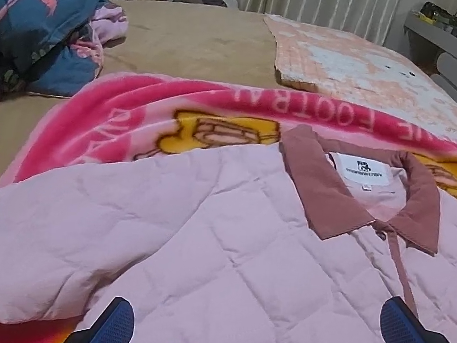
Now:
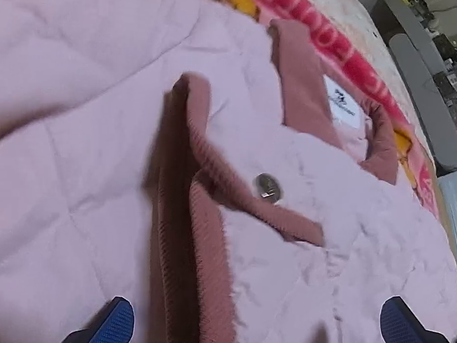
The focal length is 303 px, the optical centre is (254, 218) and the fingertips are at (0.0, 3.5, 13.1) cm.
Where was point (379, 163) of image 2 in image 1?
[413, 206]
